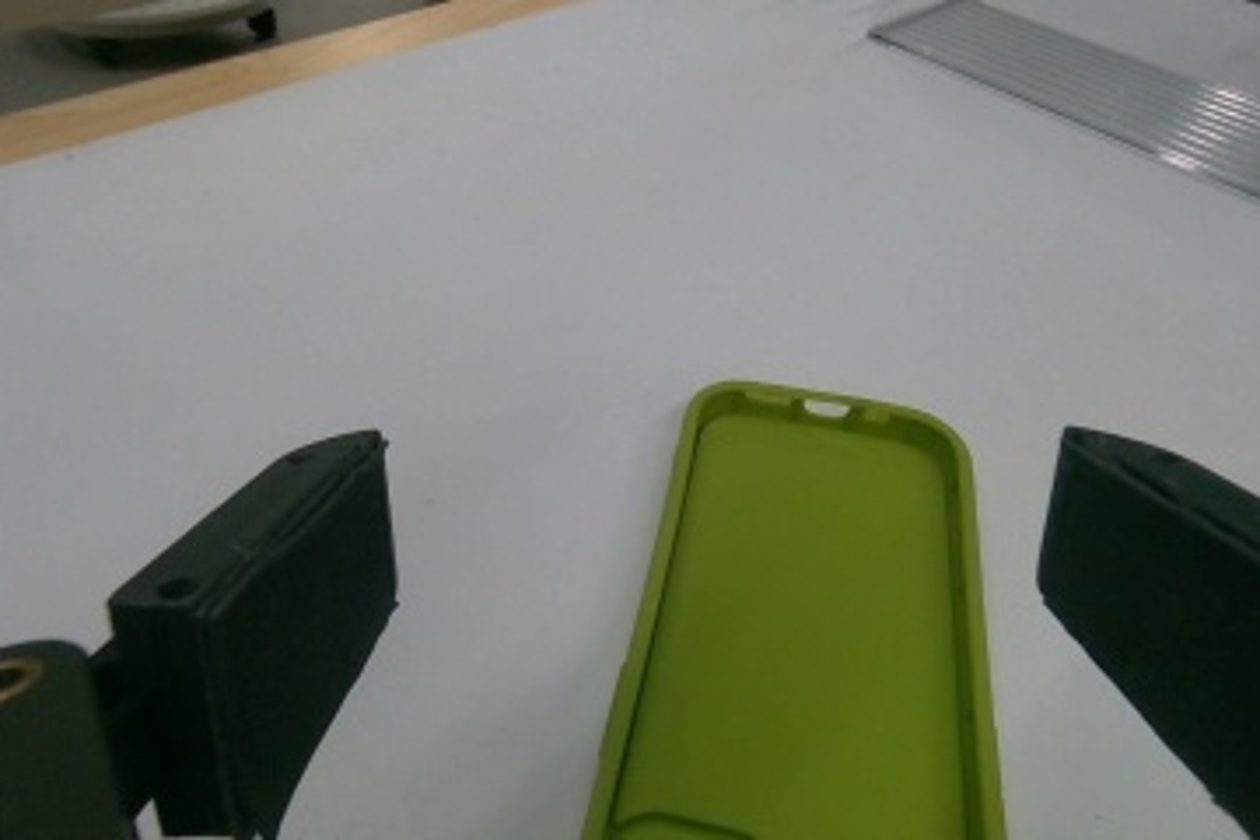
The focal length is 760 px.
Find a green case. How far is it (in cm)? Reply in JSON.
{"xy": [799, 722], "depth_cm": 16.0}
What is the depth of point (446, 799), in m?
0.15
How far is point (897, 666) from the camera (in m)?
0.17
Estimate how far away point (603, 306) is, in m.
0.25
